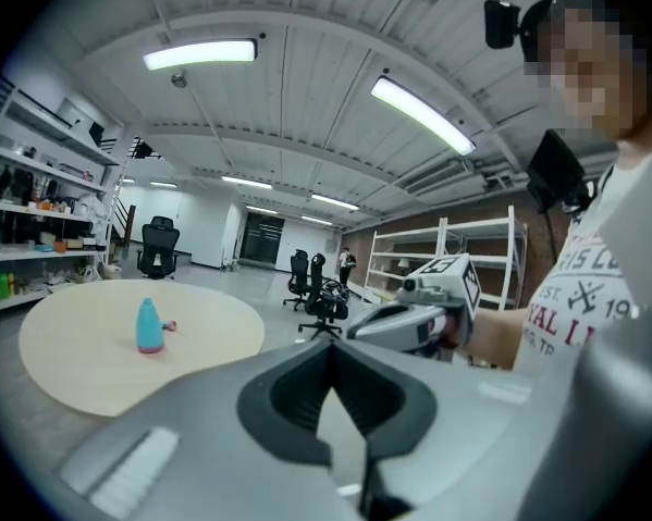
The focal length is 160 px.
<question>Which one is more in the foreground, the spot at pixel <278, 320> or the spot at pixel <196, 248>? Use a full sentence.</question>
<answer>Comparing the spot at pixel <278, 320> and the spot at pixel <196, 248>, the smaller distance from the camera belongs to the spot at pixel <278, 320>.</answer>
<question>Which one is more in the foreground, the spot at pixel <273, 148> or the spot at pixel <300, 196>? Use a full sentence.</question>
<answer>Comparing the spot at pixel <273, 148> and the spot at pixel <300, 196>, the smaller distance from the camera belongs to the spot at pixel <273, 148>.</answer>
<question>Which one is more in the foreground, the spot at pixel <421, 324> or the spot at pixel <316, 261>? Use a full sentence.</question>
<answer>Comparing the spot at pixel <421, 324> and the spot at pixel <316, 261>, the smaller distance from the camera belongs to the spot at pixel <421, 324>.</answer>
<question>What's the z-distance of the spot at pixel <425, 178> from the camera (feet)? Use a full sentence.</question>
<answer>From the lens, the spot at pixel <425, 178> is about 7.6 ft away.</answer>
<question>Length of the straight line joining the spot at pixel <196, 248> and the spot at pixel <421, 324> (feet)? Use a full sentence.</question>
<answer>The spot at pixel <196, 248> and the spot at pixel <421, 324> sit about 21.7 ft from each other.</answer>
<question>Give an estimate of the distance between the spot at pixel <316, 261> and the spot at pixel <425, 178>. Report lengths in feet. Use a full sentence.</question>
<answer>The actual distance between the spot at pixel <316, 261> and the spot at pixel <425, 178> is close to 7.4 ft.</answer>
